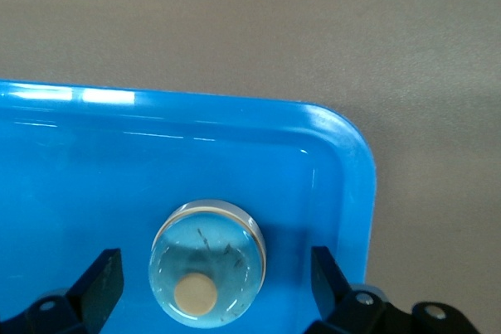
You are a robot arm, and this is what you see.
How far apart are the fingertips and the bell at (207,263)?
16 mm
